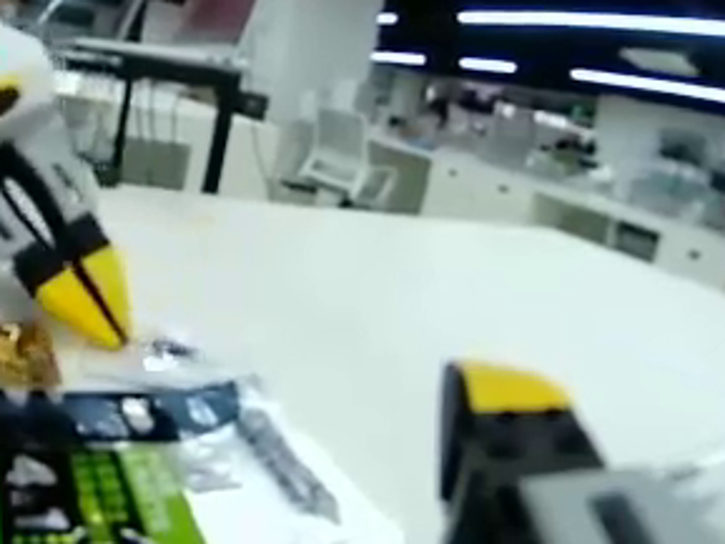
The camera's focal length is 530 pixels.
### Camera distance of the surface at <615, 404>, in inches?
I'd say 13.2 in.

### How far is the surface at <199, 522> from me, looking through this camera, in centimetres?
Its depth is about 15.8 cm.

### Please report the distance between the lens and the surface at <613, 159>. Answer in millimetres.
Around 4797 mm.

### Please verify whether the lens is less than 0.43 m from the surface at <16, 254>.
yes

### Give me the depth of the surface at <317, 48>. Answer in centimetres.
The camera is 400.0 cm from the surface at <317, 48>.

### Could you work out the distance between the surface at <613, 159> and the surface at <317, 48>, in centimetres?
The distance is about 313.9 cm.

